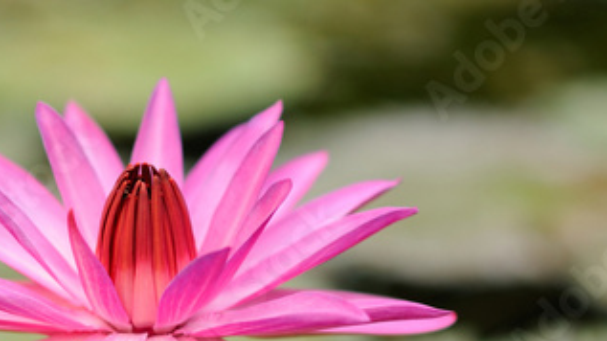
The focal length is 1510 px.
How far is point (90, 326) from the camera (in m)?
0.378
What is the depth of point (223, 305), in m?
0.387
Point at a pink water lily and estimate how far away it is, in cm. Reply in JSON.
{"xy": [138, 305], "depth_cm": 38.3}
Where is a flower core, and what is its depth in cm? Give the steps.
Position in the image: (144, 238)
Edges: (140, 328), (148, 163)
Apparent size = √((148 - 140)² + (328 - 163)²) = 165 px
Actual size ≈ 4.2 cm
Distance = focal length × actual size / apparent size = 1510 × 4.2 / 165 = 38.4 cm
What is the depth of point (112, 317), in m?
0.378
